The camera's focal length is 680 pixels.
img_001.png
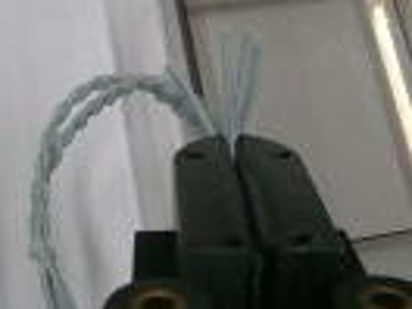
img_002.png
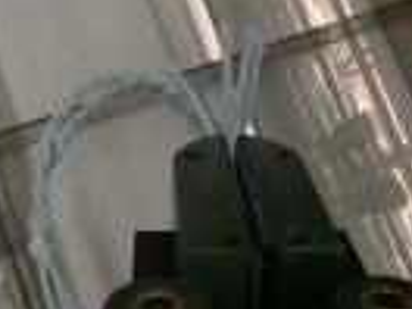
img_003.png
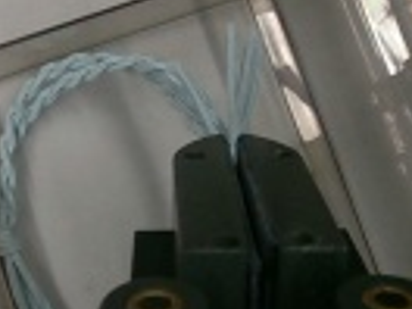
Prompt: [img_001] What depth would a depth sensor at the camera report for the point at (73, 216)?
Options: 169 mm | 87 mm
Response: 169 mm

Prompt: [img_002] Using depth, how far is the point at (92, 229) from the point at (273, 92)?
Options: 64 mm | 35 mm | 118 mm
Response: 64 mm

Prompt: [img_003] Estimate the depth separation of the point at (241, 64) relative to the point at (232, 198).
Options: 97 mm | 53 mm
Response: 53 mm

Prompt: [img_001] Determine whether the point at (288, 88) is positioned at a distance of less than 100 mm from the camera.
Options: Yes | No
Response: No

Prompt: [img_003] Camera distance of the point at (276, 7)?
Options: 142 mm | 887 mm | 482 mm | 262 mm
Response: 142 mm

